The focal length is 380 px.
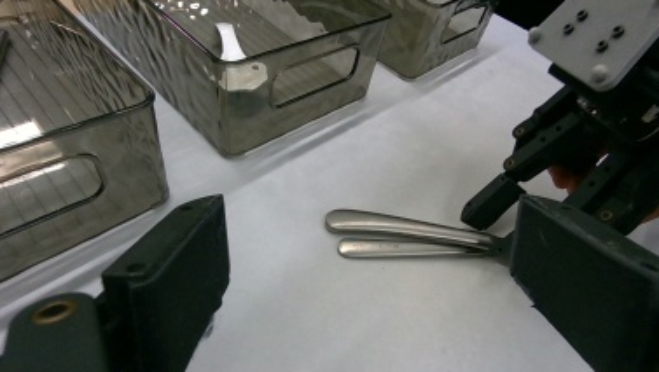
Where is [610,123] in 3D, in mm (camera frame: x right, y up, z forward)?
(138, 31, 181)

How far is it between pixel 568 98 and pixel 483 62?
238mm

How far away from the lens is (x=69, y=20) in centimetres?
22.4

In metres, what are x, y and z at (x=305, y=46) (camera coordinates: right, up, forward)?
(-0.015, 0.089, 0.241)

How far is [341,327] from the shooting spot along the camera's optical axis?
7.97 inches

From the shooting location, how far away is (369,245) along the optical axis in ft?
0.778

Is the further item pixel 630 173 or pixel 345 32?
pixel 345 32

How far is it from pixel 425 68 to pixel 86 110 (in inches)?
11.66

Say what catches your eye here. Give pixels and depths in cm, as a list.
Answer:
- handles (408, 233): 24.5 cm

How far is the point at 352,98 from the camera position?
0.329 metres

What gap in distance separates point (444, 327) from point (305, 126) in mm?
179

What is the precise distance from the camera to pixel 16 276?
0.191 meters

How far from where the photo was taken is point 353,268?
228 millimetres

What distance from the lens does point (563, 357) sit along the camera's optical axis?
0.212m

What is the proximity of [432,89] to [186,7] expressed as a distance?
0.266 meters

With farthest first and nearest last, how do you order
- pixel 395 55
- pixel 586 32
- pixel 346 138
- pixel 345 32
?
1. pixel 395 55
2. pixel 346 138
3. pixel 345 32
4. pixel 586 32

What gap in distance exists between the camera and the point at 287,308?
0.205m

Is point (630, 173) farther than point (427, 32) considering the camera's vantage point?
No
